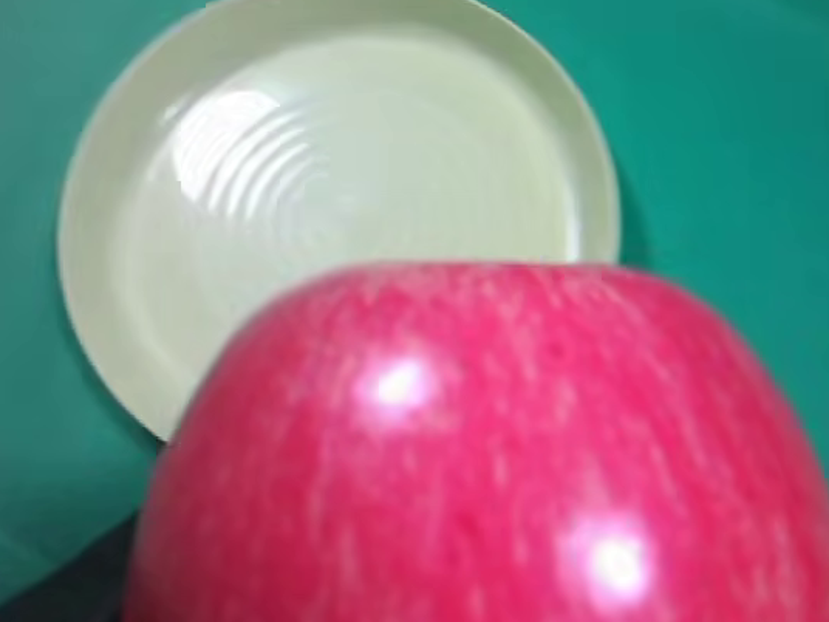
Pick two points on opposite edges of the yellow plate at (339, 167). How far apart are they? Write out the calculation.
Real size ≈ 18.5 cm
Edges: (57, 272), (565, 72)
Size in pixels = √((565 - 57)² + (272 - 72)²) = 546 px
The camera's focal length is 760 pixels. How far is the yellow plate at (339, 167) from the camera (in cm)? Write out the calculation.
Distance = focal length × real size / size in pixels = 760 × 18.5 / 546 = 25.8 cm
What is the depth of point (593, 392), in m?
0.07
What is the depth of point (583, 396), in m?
0.07
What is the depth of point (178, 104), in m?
0.28
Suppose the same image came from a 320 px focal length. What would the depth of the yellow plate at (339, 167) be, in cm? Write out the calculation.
Distance = focal length × real size / size in pixels = 320 × 18.5 / 546 = 10.8 cm
